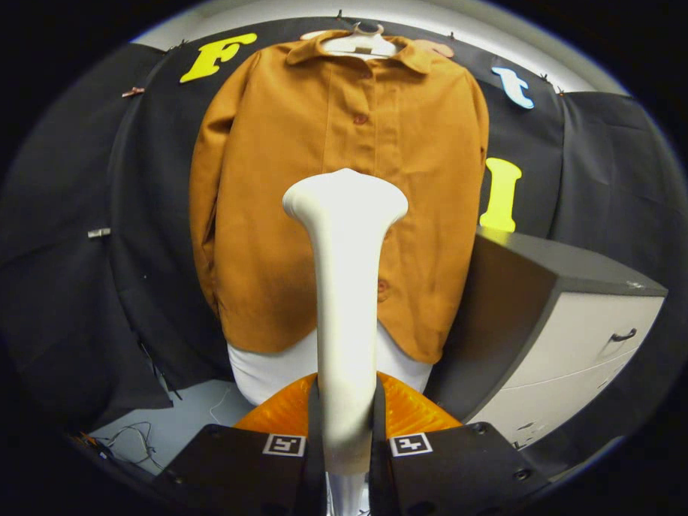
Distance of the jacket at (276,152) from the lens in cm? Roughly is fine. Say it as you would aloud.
twenty-eight centimetres

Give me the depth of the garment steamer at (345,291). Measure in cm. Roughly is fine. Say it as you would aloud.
twelve centimetres

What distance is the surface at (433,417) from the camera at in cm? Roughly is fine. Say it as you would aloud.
eight centimetres

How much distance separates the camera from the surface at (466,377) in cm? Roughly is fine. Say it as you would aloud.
twenty-five centimetres

